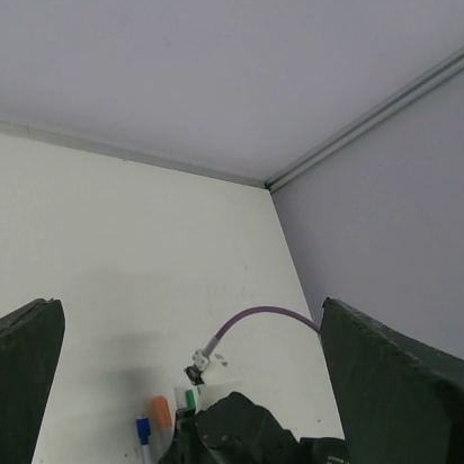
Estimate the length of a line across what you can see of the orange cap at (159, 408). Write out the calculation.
Real size ≈ 4.5 cm
Edge pixels: (156, 396), (165, 429)
Size in the image = sqrt((165 - 156)^2 + (429 - 396)^2) = 34 px
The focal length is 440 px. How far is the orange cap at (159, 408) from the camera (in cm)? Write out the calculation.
Depth = focal length * real size / size in the image = 440 * 4.5 / 34 = 58.2 cm
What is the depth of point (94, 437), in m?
0.55
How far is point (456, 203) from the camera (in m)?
0.78
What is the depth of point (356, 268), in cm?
91.5
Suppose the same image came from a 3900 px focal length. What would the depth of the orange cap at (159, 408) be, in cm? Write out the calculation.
Depth = focal length * real size / size in the image = 3900 * 4.5 / 34 = 516.2 cm
